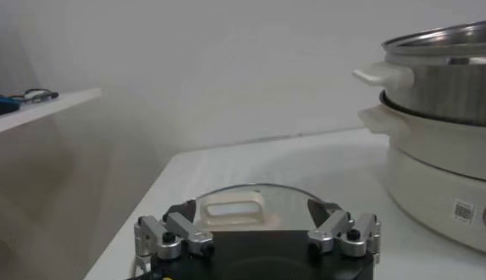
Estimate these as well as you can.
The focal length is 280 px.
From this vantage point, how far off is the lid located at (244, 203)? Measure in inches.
13.7 inches
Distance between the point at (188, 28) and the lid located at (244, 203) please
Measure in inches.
18.8 inches
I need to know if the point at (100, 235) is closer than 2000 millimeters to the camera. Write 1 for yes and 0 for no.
1
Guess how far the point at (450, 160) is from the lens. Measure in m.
0.282 meters
